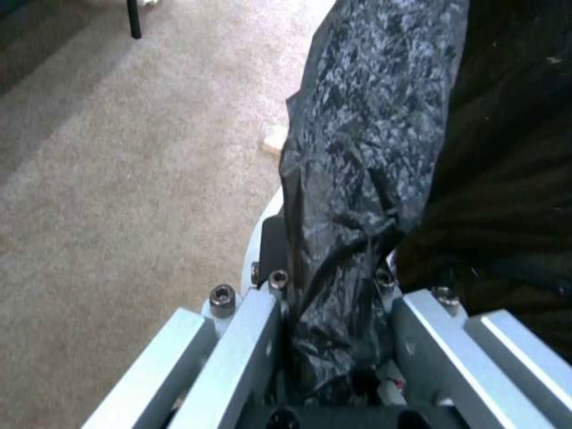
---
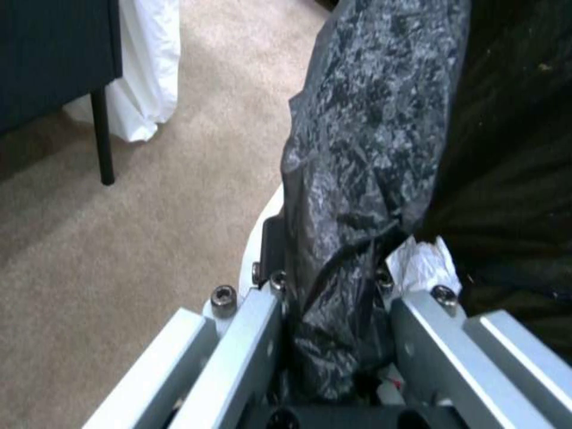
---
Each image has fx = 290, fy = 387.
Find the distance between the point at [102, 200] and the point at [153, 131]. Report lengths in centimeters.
16.7 cm
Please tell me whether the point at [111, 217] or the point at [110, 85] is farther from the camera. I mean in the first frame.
the point at [110, 85]
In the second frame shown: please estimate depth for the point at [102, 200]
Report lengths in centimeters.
58.6 cm
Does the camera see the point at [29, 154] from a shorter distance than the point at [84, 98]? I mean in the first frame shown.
yes
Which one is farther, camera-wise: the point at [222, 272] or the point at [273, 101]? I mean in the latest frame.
the point at [273, 101]
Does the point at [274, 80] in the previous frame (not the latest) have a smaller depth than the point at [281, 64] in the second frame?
yes
